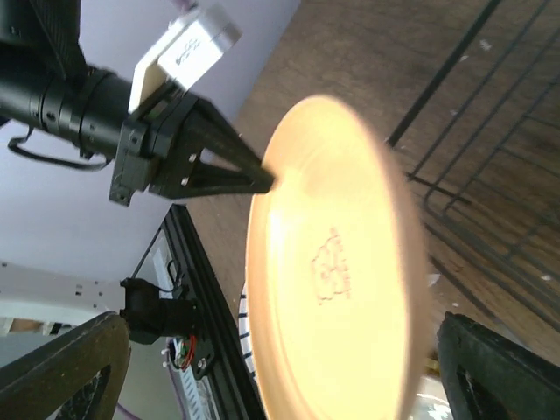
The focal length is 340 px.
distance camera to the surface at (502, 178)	29.1 cm
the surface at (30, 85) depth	20.7 cm
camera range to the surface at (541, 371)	6.1 cm
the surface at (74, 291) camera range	44.5 cm
